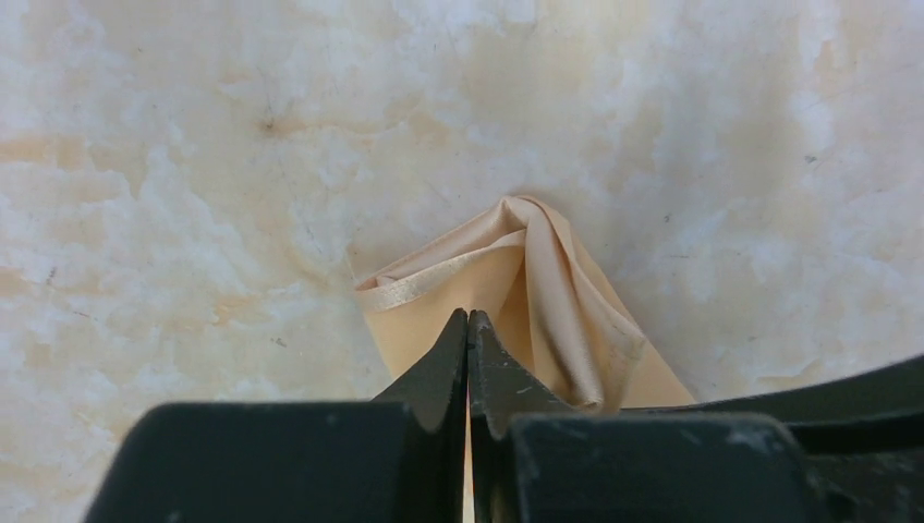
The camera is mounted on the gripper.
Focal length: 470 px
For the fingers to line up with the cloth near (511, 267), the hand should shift 16 mm to the right.
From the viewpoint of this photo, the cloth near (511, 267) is 176 mm away.
